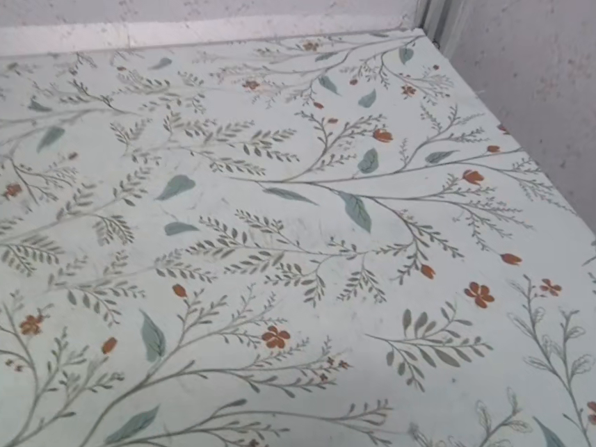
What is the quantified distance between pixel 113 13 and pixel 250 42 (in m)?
0.15

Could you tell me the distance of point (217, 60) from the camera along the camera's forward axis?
45.8cm

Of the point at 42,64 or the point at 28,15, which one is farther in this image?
the point at 28,15

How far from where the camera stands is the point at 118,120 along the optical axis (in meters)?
0.38

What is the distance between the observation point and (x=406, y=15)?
58.4 centimetres

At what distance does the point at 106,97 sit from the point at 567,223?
1.218 ft

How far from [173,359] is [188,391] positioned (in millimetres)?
20

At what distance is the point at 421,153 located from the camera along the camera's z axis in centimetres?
39.0

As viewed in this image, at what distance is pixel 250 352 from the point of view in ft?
0.83

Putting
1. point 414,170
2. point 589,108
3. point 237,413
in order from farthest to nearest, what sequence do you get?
point 589,108
point 414,170
point 237,413

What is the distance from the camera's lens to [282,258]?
302 millimetres

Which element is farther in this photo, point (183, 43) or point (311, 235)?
point (183, 43)

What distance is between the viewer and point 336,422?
0.775 ft

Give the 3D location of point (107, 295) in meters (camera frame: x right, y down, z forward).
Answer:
(-0.116, 0.041, 0.265)

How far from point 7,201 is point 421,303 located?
0.936ft

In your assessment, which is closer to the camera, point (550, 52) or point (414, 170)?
point (414, 170)

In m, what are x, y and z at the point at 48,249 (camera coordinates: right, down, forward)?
(-0.163, 0.015, 0.282)

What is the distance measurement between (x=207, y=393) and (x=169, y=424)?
0.02 meters

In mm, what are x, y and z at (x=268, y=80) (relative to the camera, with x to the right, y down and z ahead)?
(-31, -124, 443)

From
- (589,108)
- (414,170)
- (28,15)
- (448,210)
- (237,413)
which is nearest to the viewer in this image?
(237,413)

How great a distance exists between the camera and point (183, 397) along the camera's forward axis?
0.23 metres

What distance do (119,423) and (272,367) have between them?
8.3 cm

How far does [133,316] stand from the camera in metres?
0.26
